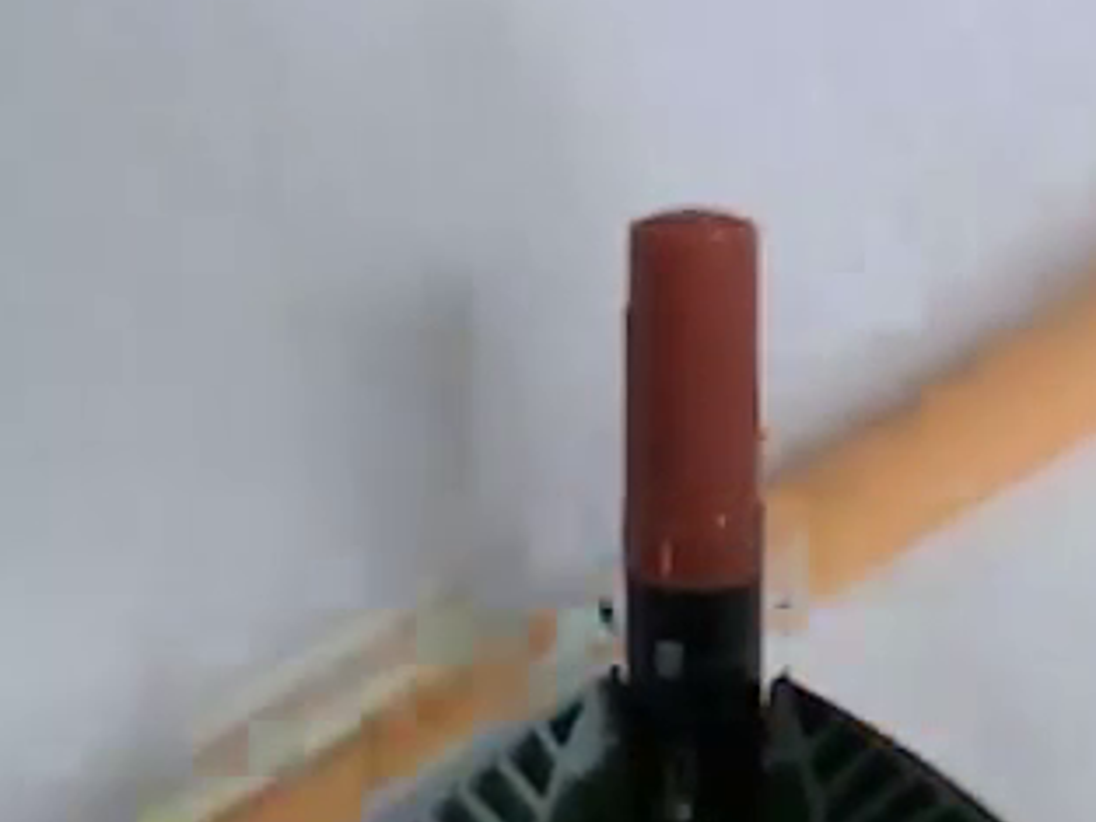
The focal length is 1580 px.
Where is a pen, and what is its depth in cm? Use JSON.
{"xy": [695, 386], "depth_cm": 11.5}
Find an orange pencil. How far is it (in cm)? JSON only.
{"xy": [1034, 400], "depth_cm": 15.1}
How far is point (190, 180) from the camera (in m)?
0.14
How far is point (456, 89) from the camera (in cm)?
14.2
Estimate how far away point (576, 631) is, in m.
0.15
